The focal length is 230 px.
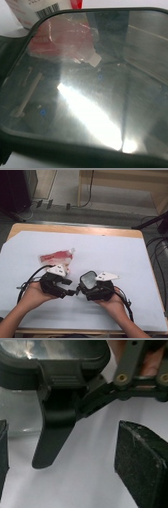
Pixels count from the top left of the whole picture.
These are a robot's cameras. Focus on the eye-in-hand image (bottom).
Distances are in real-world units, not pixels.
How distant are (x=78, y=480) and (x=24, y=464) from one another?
48 mm

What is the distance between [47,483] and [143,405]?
143mm

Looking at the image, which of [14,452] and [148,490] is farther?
[14,452]

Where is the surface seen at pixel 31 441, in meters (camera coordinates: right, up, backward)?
(-0.045, -0.015, -0.194)

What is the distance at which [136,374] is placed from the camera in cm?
14.8

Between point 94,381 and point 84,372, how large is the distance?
0.47 inches

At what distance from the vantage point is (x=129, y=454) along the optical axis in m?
0.10

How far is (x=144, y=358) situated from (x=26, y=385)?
8.2 centimetres

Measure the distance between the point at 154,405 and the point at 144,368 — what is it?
12.4 centimetres

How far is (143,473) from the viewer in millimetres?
86

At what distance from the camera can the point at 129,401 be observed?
0.866 feet

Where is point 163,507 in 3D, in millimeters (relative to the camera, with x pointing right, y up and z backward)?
(25, -27, -80)

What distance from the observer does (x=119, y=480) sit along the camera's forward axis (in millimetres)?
210

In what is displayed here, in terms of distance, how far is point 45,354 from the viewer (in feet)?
0.41

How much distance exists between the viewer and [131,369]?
5.71 inches

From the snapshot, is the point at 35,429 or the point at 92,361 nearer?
the point at 92,361

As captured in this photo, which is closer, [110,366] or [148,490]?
[148,490]

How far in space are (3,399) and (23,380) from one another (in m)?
0.03

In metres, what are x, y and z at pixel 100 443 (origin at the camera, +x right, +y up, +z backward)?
(0.014, -0.018, -0.222)

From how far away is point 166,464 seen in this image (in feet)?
0.25

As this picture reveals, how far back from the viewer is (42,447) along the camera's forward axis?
0.14 meters

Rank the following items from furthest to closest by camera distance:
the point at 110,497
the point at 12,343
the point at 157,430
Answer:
the point at 157,430 → the point at 110,497 → the point at 12,343

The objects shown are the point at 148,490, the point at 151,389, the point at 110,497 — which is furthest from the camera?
the point at 110,497
